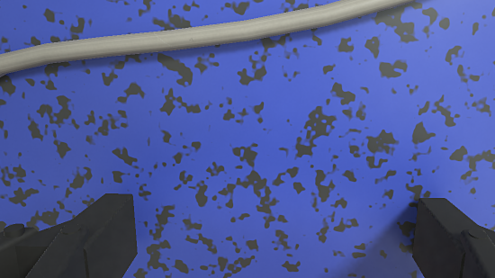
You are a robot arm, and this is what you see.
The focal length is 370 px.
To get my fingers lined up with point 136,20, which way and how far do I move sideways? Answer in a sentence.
Compared with the fingertips, point 136,20 sits off to the side by 1.7 inches left.
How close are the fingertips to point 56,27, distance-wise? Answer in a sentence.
From the fingertips, the distance to point 56,27 comes to 3.9 inches.
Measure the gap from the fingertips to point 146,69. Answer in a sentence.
Point 146,69 sits 2.7 inches from the gripper's fingertips.
